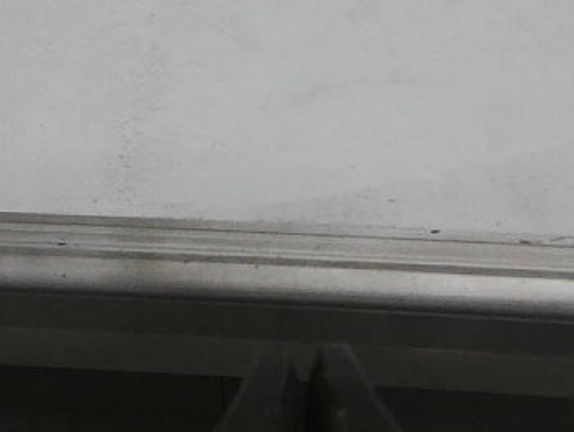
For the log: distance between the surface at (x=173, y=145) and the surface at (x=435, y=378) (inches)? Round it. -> ~4 inches.
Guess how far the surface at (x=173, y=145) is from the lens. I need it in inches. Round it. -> ~9 inches.
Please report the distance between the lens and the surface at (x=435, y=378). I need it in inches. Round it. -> ~8 inches.
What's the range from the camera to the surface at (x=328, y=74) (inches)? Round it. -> ~8 inches.
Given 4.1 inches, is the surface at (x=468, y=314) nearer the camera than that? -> Nope.
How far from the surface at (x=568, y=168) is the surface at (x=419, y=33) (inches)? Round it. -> ~2 inches.
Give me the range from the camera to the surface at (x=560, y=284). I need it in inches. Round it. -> ~8 inches.
